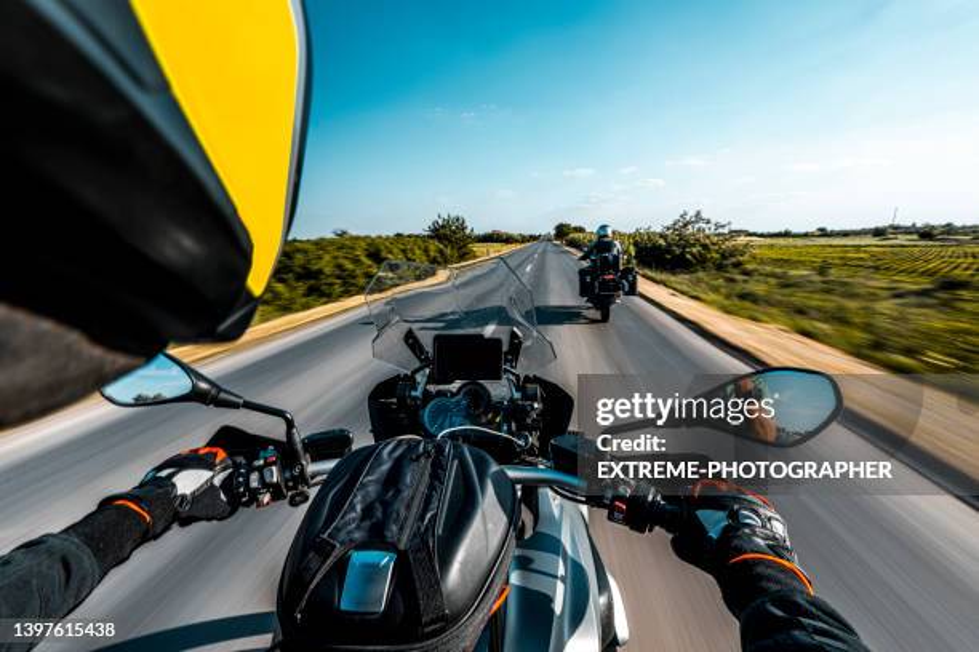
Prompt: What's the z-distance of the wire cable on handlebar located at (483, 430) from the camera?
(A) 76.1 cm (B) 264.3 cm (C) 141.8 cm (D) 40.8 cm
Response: A

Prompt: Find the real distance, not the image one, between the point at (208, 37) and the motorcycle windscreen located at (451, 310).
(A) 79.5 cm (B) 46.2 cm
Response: A

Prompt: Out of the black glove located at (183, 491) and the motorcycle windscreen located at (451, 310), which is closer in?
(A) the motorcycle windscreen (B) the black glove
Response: B

